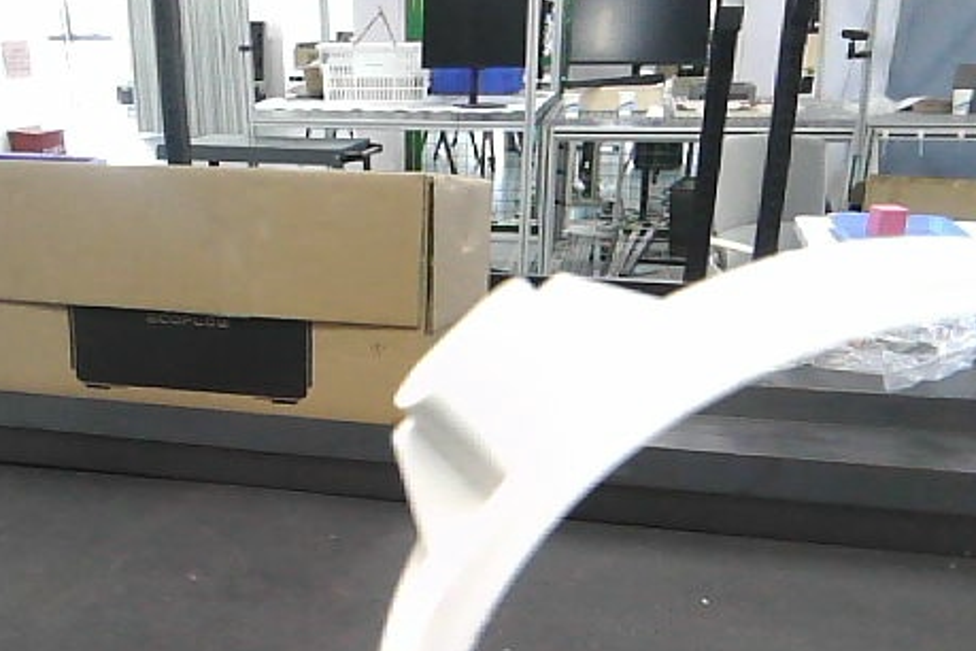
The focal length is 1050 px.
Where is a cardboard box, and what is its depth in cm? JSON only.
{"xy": [279, 292], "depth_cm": 93.0}
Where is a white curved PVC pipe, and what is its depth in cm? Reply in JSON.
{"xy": [553, 381], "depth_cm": 9.5}
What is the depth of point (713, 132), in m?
1.674
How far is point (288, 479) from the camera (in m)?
0.978
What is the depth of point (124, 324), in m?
0.981
